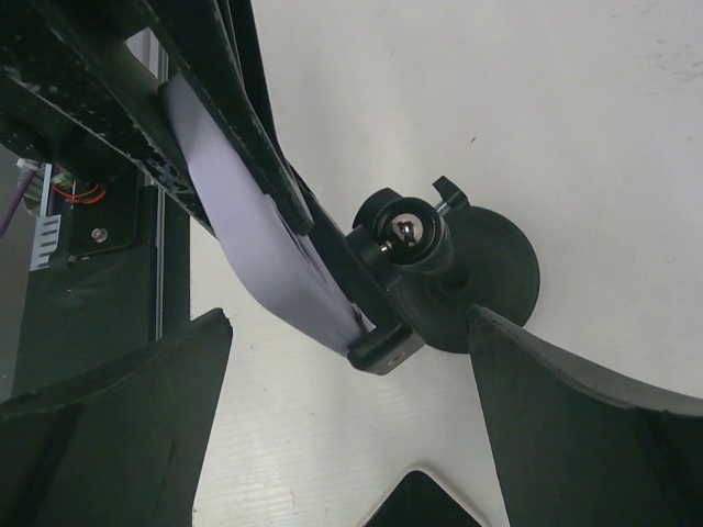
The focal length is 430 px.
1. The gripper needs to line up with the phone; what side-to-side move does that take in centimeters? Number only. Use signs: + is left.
-4.6
